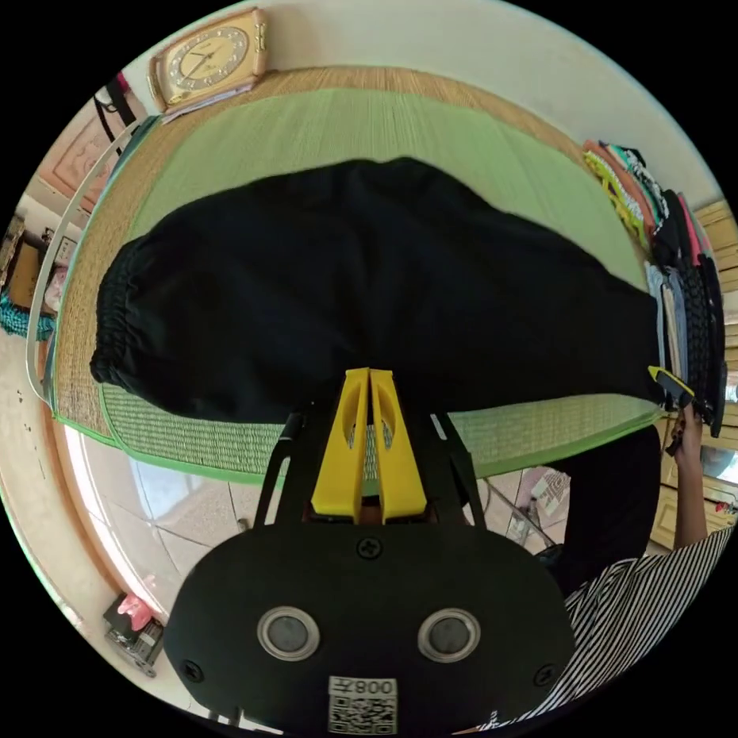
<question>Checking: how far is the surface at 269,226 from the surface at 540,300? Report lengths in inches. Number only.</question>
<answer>12.1</answer>
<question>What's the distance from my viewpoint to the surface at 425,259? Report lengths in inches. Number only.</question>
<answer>7.9</answer>
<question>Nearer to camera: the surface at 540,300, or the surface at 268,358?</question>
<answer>surface at 268,358</answer>
